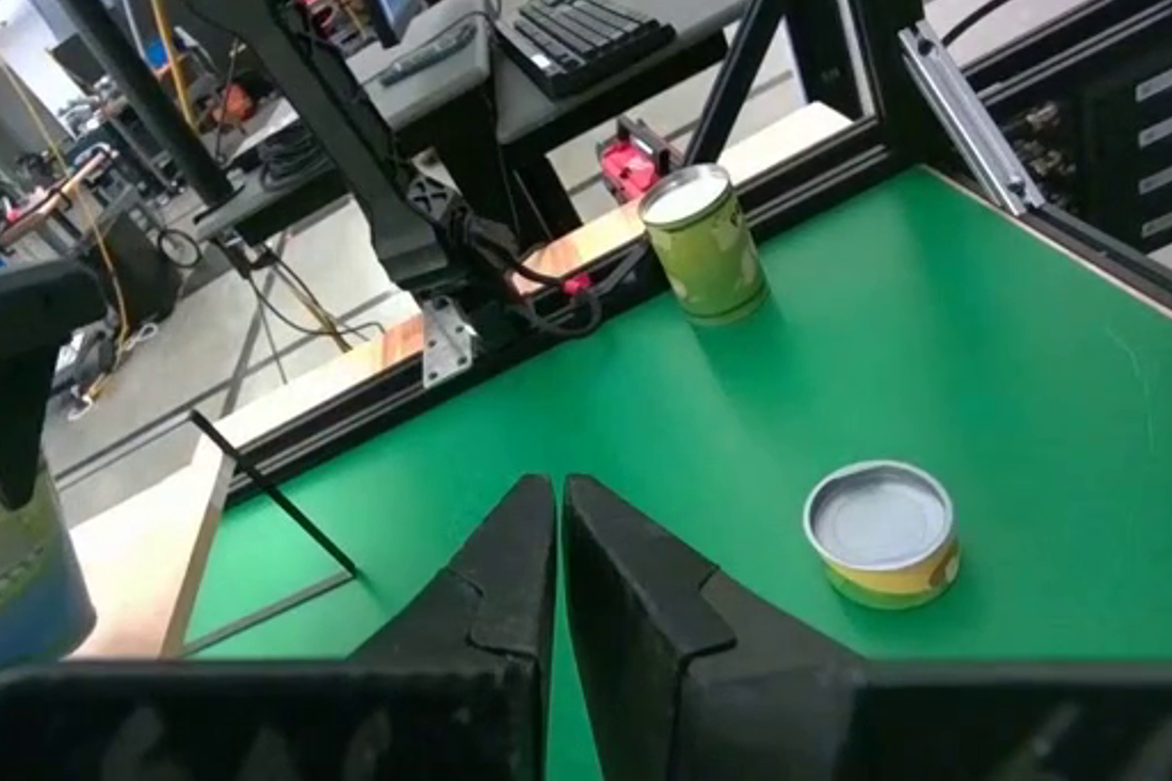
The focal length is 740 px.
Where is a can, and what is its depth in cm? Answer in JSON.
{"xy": [877, 514], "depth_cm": 35.0}
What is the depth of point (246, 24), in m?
0.47
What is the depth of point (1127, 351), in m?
0.37
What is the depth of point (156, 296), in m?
4.04
